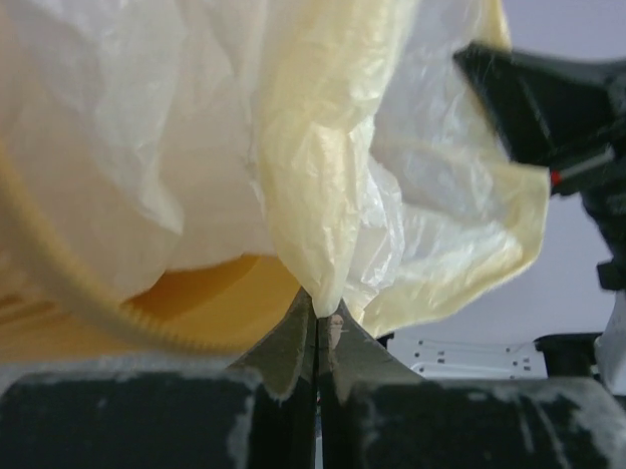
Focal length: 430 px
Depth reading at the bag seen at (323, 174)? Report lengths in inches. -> The depth is 4.8 inches.
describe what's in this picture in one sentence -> A black gripper is pinching a pale yellowish-white plastic bag by an open yellow-orange container, with dark robot-like hardware off to the right.
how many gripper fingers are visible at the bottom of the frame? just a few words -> two fingers
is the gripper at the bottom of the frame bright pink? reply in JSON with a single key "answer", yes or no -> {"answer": "no"}
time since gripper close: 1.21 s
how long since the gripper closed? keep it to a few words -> 1.21 s
